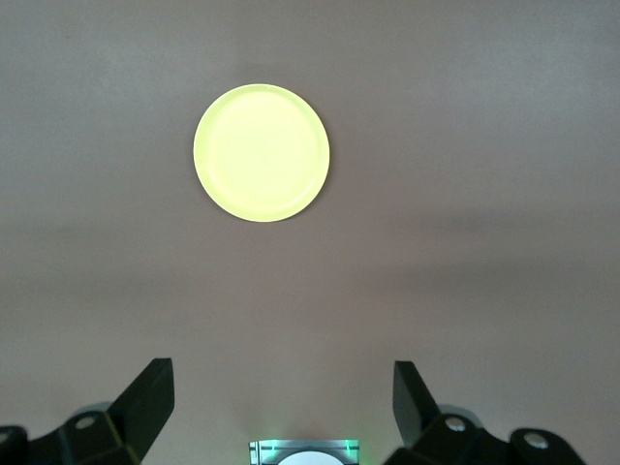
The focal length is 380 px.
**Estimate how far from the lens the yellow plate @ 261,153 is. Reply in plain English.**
I'd say 0.522m.

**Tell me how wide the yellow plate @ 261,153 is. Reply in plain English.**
Close to 0.187m.

